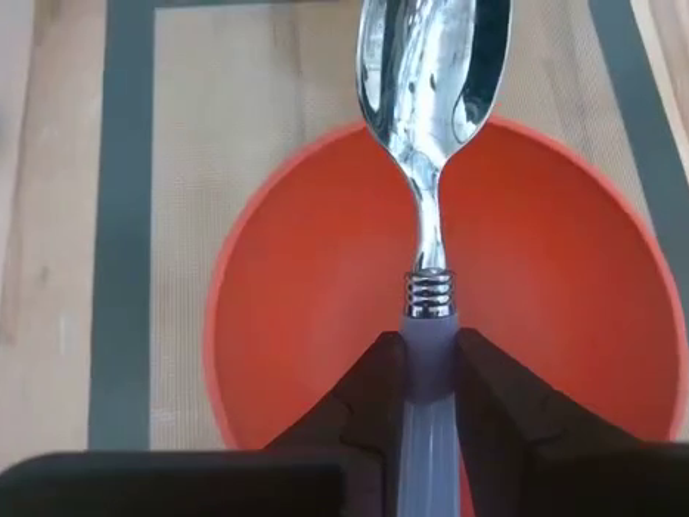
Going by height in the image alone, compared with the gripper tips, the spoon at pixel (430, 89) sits higher.
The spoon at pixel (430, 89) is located 5.7 cm from the end effector's fingertips.
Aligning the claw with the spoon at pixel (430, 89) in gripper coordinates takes 0.1 cm left and 5.6 cm up.
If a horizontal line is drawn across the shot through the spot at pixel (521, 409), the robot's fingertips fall above it.
